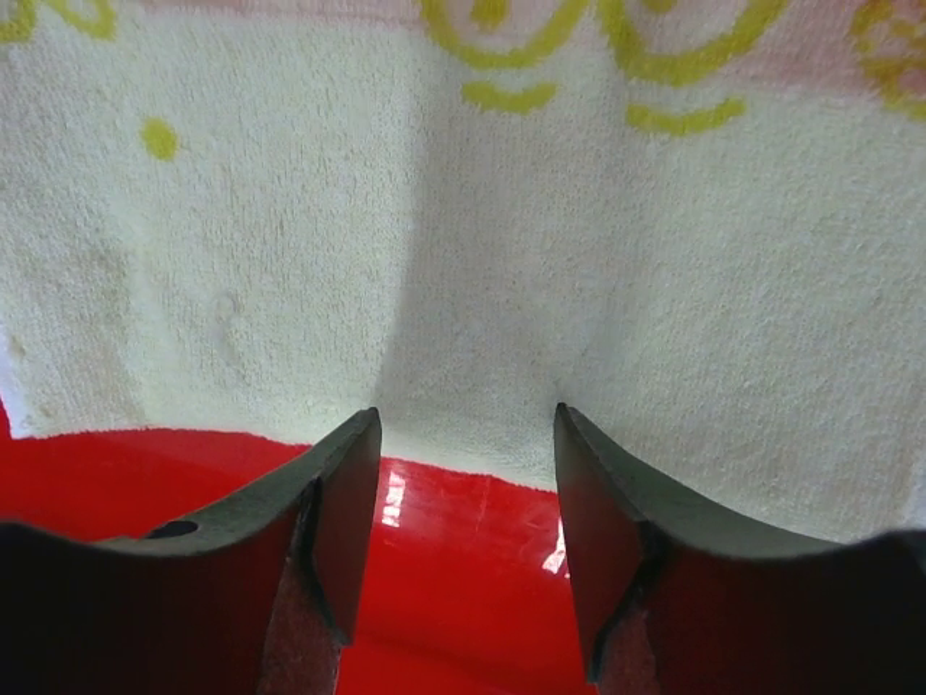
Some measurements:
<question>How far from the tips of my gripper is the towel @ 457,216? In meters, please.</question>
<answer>approx. 0.053 metres</answer>
